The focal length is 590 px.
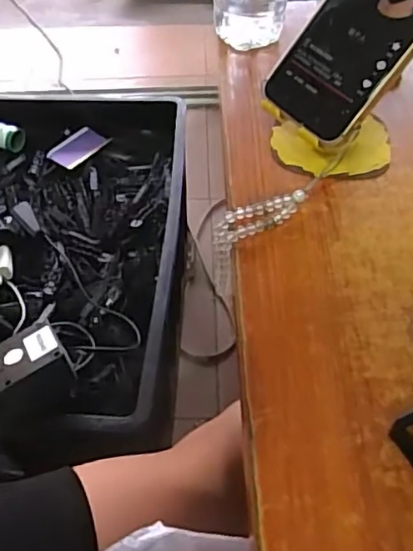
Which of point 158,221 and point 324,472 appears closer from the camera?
point 324,472

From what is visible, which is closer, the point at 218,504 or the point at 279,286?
the point at 279,286

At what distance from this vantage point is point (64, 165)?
959mm

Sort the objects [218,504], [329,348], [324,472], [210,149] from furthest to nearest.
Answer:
1. [210,149]
2. [218,504]
3. [329,348]
4. [324,472]

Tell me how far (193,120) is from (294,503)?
1339mm

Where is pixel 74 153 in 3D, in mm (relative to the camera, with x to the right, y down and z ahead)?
(-223, -207, 975)

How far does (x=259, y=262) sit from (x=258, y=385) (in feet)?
0.28

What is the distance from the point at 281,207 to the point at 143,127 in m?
0.66

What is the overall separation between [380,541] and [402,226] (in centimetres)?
20.3

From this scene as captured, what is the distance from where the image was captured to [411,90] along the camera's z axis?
20.59 inches

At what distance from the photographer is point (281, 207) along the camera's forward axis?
411 mm

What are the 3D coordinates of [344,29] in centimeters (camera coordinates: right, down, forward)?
(9.6, -17.2, 40.0)

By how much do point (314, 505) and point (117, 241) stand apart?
1.993ft

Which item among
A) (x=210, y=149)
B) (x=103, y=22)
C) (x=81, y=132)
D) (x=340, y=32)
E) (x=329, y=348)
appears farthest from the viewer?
(x=103, y=22)

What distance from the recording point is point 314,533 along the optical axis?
287mm

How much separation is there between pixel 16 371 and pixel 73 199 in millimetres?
372

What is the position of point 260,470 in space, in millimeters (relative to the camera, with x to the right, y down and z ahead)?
(26, 94, 304)

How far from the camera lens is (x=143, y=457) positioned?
1.586 feet

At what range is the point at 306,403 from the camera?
0.33m

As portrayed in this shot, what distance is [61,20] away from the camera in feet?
5.93

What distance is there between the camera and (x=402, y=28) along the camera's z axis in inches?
14.94

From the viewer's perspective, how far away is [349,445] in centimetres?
31.3

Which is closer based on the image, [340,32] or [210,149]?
[340,32]
